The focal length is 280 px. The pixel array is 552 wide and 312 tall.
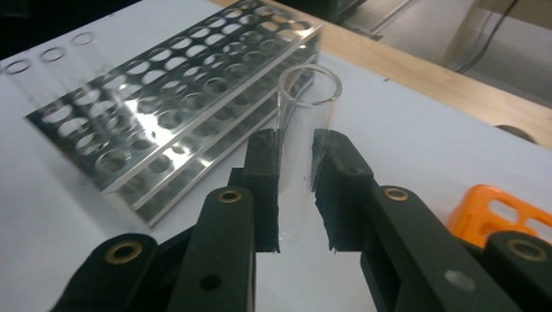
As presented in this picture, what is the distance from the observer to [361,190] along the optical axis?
78 millimetres

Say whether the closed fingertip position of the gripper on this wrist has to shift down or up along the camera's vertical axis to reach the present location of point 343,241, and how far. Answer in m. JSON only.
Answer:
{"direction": "down", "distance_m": 0.019}

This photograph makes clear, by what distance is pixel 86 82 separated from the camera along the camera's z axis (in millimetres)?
213

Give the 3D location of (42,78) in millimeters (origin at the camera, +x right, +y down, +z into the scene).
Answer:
(-154, -51, 185)

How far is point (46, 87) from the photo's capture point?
0.621 ft

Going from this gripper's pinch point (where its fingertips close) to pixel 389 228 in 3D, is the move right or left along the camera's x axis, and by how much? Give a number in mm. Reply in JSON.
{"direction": "right", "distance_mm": 17}

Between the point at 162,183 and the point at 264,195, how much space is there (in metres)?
0.155

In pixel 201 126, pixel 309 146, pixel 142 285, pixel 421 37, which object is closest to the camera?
pixel 142 285

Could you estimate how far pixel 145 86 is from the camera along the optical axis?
22.2cm

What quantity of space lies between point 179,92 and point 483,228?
23.2 centimetres

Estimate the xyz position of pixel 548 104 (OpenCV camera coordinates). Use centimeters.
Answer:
(125.4, -23.5, 129.3)

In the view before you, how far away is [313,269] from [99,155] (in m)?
0.169

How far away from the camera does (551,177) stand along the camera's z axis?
26.0cm

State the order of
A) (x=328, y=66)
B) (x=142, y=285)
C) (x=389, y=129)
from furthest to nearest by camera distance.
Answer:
(x=328, y=66), (x=389, y=129), (x=142, y=285)

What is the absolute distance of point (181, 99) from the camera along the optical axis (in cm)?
21.4

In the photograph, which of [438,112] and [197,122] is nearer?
[197,122]

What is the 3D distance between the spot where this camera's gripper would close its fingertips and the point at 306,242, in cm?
12.9

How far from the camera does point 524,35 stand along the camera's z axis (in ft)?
5.409

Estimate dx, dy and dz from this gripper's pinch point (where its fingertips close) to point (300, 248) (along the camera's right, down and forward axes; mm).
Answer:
(10, 66, 108)

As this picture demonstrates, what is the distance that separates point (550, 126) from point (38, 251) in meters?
0.524

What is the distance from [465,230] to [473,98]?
0.247 m

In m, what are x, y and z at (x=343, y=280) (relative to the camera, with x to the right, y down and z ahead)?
(0.049, 0.091, 0.207)

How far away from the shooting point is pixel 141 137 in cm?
19.2

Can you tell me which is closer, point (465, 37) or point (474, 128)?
point (474, 128)

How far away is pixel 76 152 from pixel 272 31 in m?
0.193

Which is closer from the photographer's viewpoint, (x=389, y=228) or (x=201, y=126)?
(x=389, y=228)

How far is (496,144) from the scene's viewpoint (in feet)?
0.929
